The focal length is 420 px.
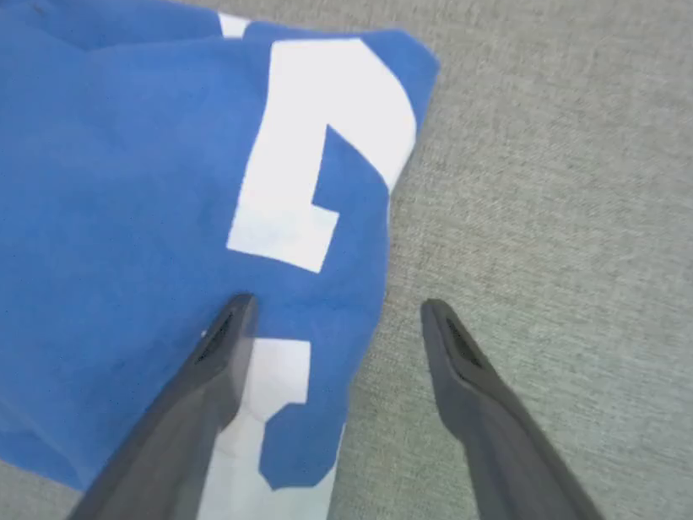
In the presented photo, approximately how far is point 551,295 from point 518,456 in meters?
0.060

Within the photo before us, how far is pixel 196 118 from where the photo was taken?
0.104m

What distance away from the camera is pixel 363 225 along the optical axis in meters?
0.107

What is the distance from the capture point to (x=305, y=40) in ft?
0.359

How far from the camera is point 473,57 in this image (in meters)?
0.121

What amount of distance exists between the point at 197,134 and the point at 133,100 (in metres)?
0.020

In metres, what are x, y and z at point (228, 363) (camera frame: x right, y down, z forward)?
(-0.024, 0.021, 0.082)

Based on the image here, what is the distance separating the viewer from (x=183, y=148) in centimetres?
10.3

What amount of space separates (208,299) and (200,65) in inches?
2.40

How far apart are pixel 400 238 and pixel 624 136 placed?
2.60 inches

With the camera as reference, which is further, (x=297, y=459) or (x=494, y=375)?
(x=297, y=459)

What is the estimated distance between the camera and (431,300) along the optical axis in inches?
3.99

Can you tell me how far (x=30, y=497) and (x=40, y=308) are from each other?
3.22 inches

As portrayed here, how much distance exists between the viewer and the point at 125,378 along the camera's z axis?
4.04 inches

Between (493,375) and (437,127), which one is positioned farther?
(437,127)

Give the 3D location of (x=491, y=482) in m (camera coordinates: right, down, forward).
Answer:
(0.024, 0.037, 0.070)

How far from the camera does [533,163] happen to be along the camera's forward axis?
11.7cm

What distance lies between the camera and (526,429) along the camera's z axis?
0.227 feet

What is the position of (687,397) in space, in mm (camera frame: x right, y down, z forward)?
(91, 36, 112)

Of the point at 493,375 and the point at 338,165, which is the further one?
the point at 338,165

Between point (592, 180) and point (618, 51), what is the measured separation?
0.038 m
